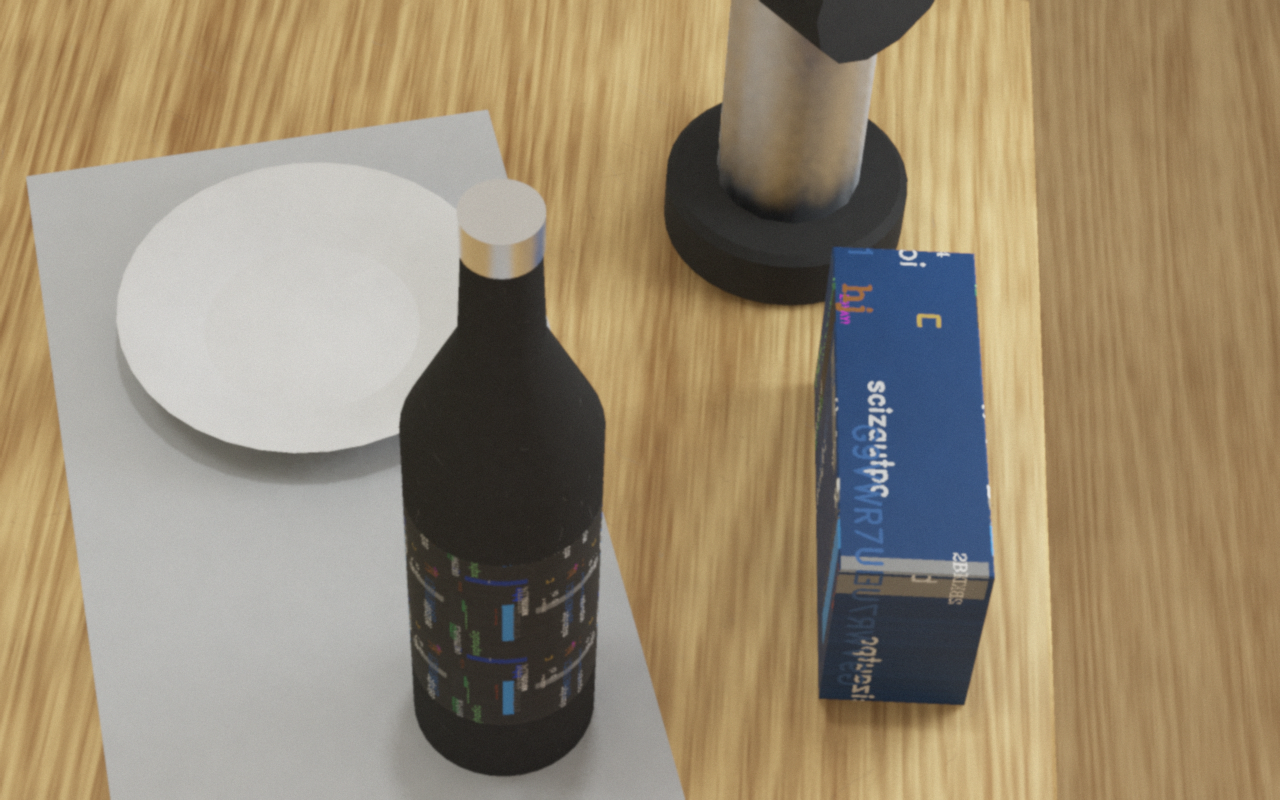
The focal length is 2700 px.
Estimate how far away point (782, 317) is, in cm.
127.6
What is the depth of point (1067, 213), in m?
2.180
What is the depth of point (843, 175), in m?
1.255
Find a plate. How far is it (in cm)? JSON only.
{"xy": [292, 305], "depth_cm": 126.3}
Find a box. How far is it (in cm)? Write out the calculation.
Position in the image: (900, 478)
Edges: (901, 250), (907, 702)
Apparent size = √((907 - 901)² + (702 - 250)²) = 452 px
Physical size ≈ 19.6 cm
Depth = focal length × physical size / apparent size = 2700 × 19.6 / 452 = 117.1 cm
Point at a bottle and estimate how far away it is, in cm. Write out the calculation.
Position in the image: (502, 508)
Edges: (401, 478), (603, 478)
Apparent size = 603 - 401 = 202 px
Physical size ≈ 7.4 cm
Depth = focal length × physical size / apparent size = 2700 × 7.4 / 202 = 98.9 cm
